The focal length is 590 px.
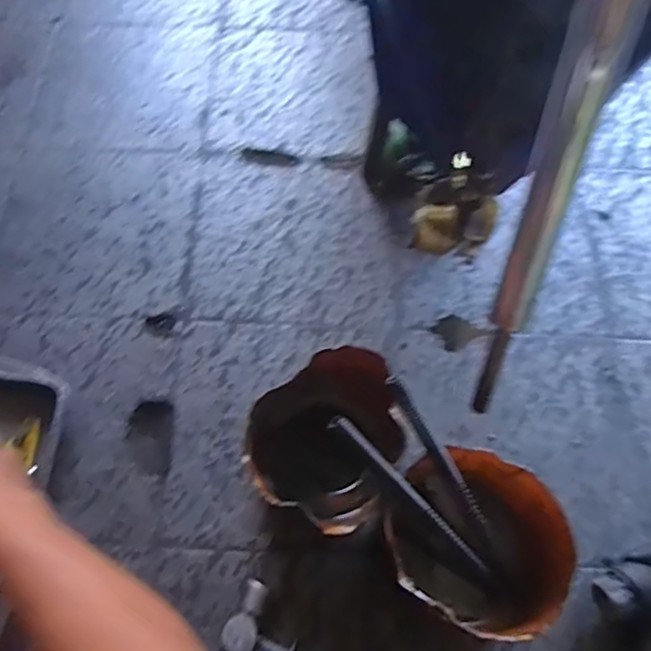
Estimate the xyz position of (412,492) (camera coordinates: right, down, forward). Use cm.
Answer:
(9.2, 18.0, 65.6)

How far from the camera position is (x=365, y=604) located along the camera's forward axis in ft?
2.299

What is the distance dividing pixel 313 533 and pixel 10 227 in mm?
629

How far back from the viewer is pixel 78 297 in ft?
2.697

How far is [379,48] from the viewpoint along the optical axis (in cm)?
65.0

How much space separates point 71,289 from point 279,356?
1.047 ft

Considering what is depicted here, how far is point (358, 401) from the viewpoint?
711 millimetres

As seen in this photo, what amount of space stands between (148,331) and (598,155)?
772 mm

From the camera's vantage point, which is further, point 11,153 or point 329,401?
point 11,153

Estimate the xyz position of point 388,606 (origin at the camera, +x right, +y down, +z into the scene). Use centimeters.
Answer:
(7.1, 32.6, 70.6)

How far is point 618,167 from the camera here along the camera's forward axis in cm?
97.9

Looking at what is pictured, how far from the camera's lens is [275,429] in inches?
26.64

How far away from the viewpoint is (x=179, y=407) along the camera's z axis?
2.542 ft

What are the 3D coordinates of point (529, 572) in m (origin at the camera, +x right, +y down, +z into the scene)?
(0.220, 0.269, 0.677)

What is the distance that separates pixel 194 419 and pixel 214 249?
259 millimetres

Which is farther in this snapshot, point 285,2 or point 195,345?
point 285,2

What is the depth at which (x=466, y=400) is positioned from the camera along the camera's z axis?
809 millimetres

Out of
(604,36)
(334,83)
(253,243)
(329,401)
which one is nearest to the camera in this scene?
(604,36)

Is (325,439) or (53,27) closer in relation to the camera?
(325,439)

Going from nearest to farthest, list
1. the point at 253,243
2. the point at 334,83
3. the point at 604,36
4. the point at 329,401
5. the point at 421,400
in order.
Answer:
1. the point at 604,36
2. the point at 329,401
3. the point at 421,400
4. the point at 253,243
5. the point at 334,83

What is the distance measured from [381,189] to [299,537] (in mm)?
513

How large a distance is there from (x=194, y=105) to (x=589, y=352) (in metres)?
0.728

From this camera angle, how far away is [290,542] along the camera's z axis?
716 mm
